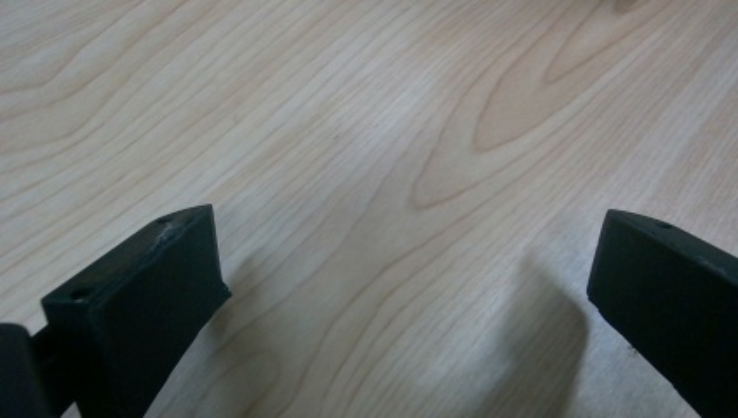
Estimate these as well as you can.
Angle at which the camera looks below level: 66 degrees
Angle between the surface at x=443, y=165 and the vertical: 90 degrees
